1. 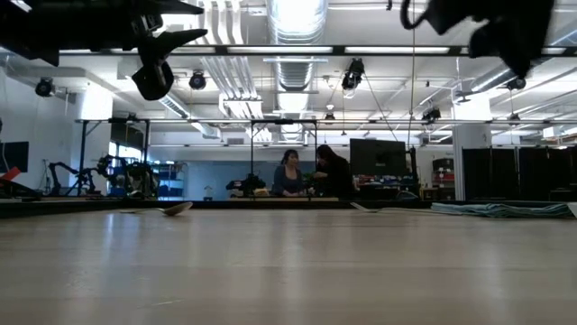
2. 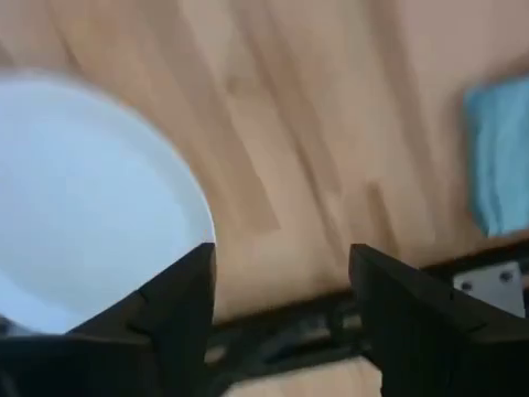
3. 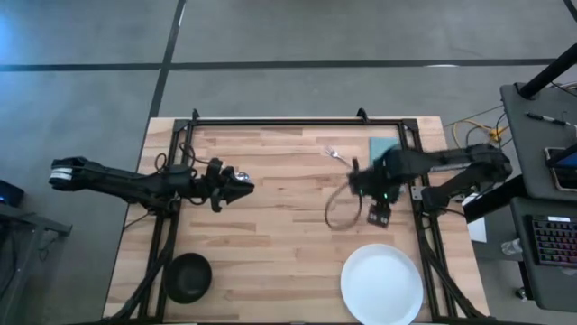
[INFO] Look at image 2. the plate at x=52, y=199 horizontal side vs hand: left
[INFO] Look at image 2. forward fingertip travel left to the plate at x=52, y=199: 20.1 cm
